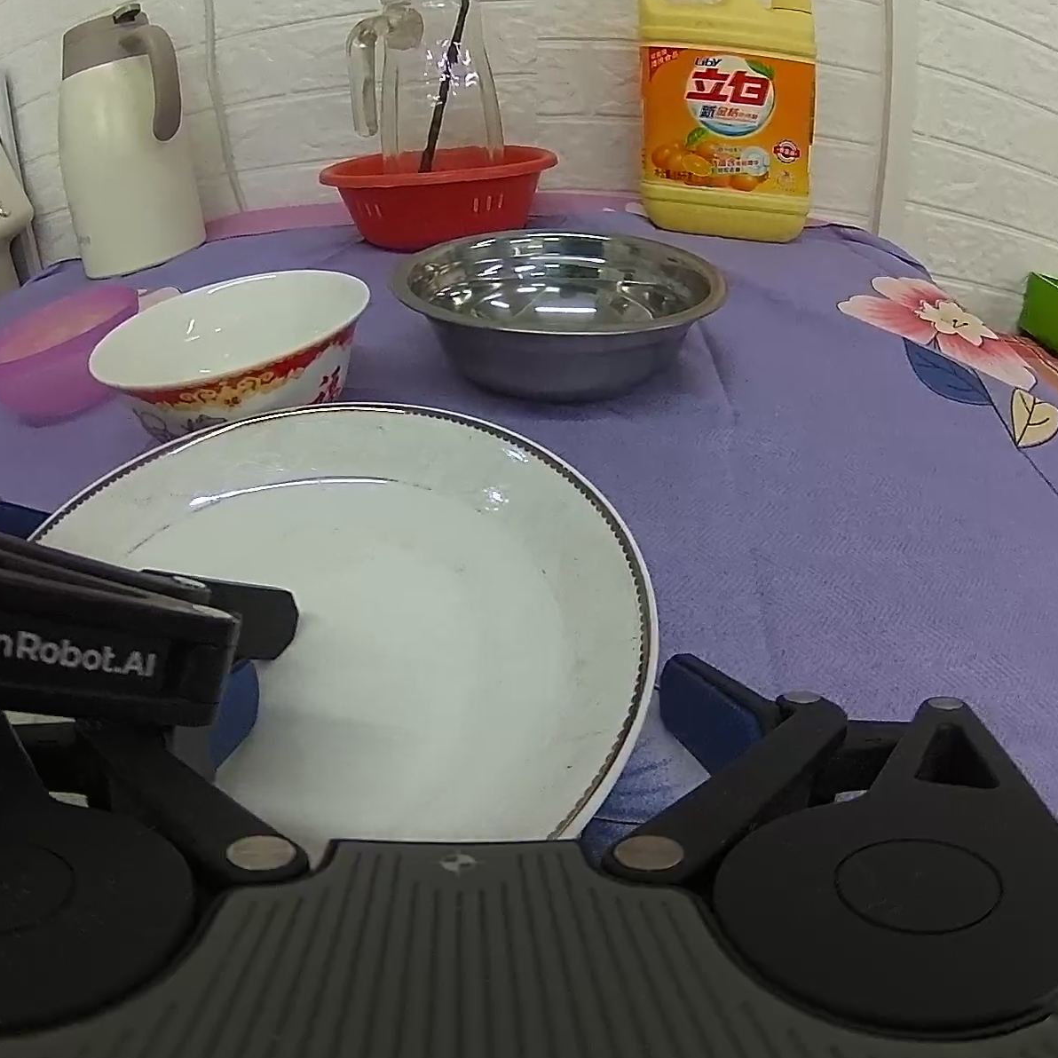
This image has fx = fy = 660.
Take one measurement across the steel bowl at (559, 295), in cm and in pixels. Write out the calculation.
True size ≈ 10.8 cm
Opposite edges: (410, 309), (697, 321)
Apparent size = √((697 − 410)² + (321 − 309)²) = 287 px
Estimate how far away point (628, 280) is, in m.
0.29
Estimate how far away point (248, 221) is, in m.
0.61
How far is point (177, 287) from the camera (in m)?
0.47
